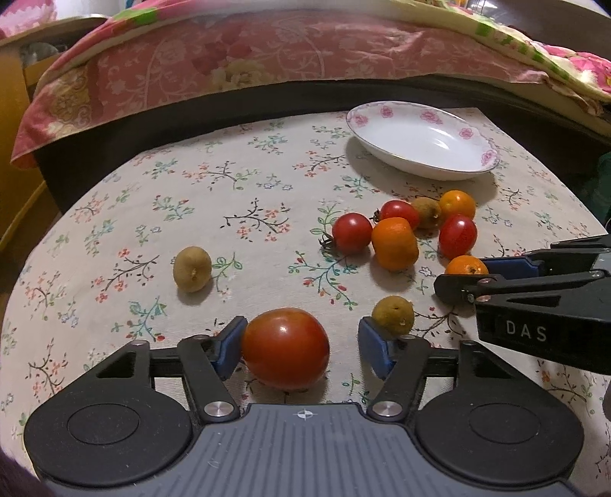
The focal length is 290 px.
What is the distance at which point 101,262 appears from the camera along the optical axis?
0.201 meters

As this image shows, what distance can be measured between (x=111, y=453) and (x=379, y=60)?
464 mm

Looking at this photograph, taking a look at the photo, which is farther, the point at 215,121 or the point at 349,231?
the point at 215,121

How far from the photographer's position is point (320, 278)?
0.635ft

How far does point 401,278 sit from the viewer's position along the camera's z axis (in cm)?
19.3

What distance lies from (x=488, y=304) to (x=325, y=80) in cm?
36.8

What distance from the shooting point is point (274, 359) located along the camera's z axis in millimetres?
120

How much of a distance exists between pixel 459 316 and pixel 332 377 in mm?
96

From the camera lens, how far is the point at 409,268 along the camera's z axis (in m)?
0.198

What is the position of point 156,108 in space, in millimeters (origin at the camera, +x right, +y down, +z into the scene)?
(-204, -207, 315)

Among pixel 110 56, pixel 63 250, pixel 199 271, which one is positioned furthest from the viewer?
pixel 110 56

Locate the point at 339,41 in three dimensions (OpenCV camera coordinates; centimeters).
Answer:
(4.9, -30.6, 31.5)

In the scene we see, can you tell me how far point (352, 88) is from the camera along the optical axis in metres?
0.360

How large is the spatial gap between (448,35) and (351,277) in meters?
0.462

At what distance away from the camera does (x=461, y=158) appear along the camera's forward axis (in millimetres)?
293

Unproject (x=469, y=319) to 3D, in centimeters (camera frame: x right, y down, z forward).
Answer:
(11.1, 4.1, 16.7)

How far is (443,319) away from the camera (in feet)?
0.555

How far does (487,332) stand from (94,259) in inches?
11.32

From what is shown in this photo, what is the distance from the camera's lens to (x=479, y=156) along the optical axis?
279 millimetres

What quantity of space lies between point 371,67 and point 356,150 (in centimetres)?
15.8

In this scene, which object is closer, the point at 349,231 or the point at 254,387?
the point at 254,387

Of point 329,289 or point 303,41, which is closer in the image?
point 329,289

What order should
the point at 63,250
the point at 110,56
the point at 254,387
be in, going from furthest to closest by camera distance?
the point at 110,56
the point at 63,250
the point at 254,387
